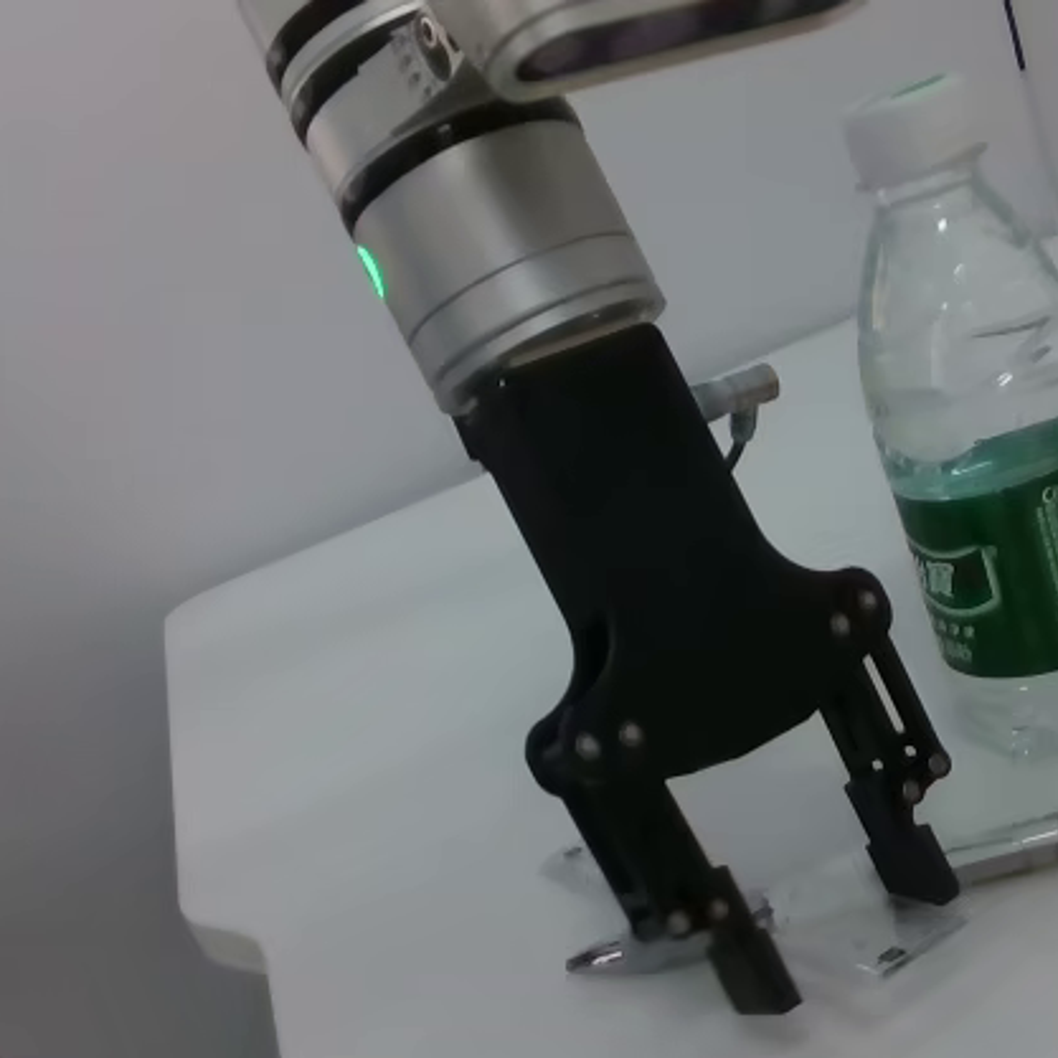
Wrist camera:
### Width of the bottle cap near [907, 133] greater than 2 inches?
no

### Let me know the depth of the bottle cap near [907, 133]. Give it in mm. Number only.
363

